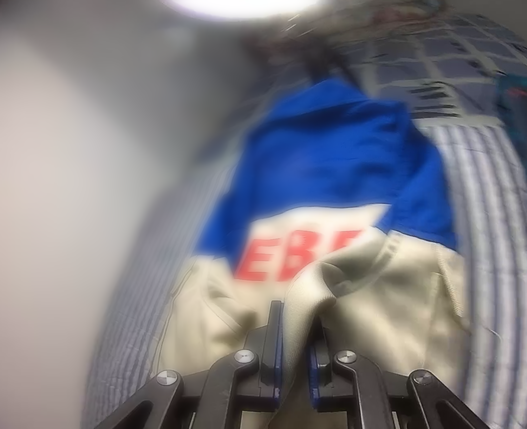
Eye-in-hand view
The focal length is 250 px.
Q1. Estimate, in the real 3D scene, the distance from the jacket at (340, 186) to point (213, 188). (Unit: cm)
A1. 23.3 cm

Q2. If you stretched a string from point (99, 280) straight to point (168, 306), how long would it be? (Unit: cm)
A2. 25.0 cm

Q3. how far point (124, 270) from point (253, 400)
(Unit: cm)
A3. 48.5 cm

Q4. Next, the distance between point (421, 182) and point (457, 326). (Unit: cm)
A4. 13.6 cm

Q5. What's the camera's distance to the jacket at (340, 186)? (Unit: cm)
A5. 26.1 cm

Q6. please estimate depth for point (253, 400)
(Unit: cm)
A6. 5.7 cm

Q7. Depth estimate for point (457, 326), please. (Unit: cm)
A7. 12.5 cm

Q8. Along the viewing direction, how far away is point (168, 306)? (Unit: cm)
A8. 31.7 cm

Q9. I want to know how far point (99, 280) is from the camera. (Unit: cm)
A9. 43.9 cm

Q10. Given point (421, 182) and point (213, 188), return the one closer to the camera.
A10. Point (421, 182)

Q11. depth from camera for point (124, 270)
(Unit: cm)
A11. 44.8 cm

